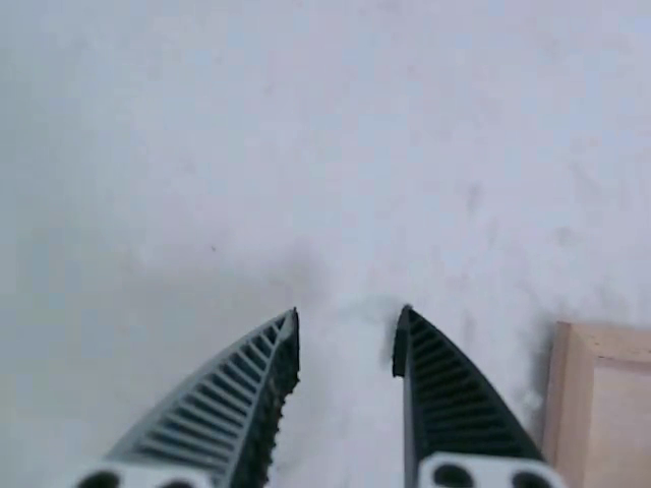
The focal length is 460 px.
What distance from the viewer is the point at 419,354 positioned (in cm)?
10.9

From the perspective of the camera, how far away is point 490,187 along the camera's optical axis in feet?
0.523

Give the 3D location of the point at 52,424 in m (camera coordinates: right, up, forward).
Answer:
(-0.089, -0.059, 0.151)

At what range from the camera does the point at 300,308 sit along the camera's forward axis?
0.155 meters

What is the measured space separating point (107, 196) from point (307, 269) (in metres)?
0.073

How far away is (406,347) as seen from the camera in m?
0.114

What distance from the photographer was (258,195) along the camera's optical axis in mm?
158

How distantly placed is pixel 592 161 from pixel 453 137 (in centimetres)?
4.9

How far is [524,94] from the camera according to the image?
162 millimetres

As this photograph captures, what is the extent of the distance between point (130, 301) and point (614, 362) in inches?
6.40

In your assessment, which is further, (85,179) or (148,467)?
(85,179)

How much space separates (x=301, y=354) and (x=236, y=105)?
89mm

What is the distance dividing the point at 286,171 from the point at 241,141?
0.019 m

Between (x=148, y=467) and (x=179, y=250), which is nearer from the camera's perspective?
(x=148, y=467)

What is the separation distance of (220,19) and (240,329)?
0.358 ft

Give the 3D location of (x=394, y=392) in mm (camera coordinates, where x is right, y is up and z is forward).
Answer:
(23, -49, 152)

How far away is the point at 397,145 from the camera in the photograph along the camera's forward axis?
0.526 ft

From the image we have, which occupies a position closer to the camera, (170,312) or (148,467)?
(148,467)

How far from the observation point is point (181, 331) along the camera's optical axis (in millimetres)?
154

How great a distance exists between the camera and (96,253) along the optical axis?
15.6 cm

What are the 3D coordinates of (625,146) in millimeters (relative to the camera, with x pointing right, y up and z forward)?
(105, 34, 161)
